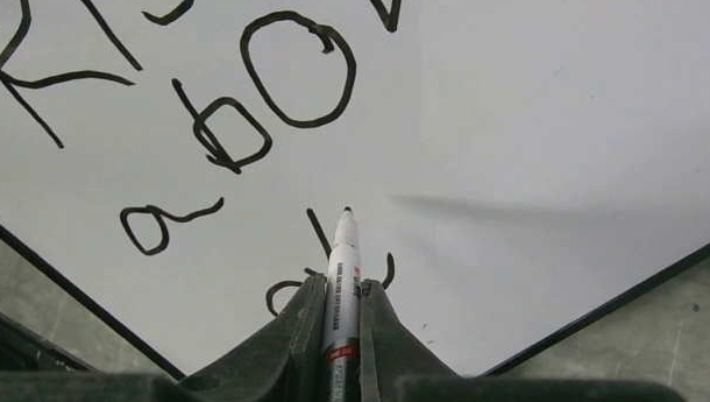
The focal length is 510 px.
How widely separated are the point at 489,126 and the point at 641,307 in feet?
0.42

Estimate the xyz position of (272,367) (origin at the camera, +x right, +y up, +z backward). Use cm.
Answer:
(-1.3, -2.7, -8.0)

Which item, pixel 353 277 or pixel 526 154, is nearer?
pixel 353 277

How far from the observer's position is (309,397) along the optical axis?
0.09 m

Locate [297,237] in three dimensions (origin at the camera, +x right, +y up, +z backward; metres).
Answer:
(-0.025, -0.016, -0.220)

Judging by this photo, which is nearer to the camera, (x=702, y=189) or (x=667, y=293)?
(x=702, y=189)

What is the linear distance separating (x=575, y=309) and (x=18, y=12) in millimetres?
258

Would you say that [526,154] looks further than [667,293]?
No

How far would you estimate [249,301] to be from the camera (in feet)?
0.77

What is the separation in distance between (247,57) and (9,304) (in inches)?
15.87

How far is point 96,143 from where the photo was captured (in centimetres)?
20.8

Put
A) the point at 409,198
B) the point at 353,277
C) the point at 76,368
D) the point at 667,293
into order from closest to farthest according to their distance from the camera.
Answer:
the point at 353,277
the point at 409,198
the point at 667,293
the point at 76,368

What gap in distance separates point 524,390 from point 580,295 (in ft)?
0.70

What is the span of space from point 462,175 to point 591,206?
0.186ft

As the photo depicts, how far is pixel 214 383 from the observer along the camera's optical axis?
0.230 feet

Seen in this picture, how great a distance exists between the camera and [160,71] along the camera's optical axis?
0.20 m

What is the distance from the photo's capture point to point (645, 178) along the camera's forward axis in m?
0.20

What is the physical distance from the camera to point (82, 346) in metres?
0.41

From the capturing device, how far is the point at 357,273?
0.485 feet

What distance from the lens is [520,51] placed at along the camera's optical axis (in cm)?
18.6

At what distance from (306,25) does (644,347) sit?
0.21 meters

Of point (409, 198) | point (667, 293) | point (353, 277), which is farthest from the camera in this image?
point (667, 293)

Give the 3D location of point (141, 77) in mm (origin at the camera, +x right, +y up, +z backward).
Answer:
(-82, 47, -196)
